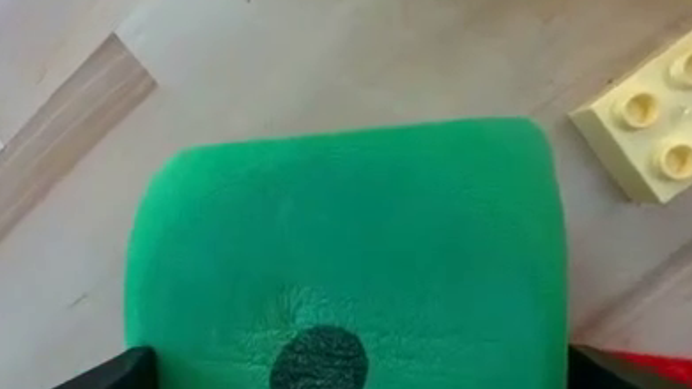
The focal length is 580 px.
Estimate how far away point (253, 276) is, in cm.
10.2
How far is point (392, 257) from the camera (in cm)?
9.8
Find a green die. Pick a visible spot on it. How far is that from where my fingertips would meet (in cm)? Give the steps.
Where the fingertips would meet: pixel (362, 368), depth ≈ 11.0 cm
Green die: pixel (349, 331), depth ≈ 10.0 cm
Ahead = object depth - fingertip depth = 10.0 - 11.0 = -1.0 cm
Right of the fingertips ≈ -0.3 cm
Down from the fingertips ≈ -0.8 cm
Distance = √(ahead² + right² + down²) = √((-1.0)² + (-0.3)² + (-0.8)²) = 1.3 cm
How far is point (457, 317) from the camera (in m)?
0.096
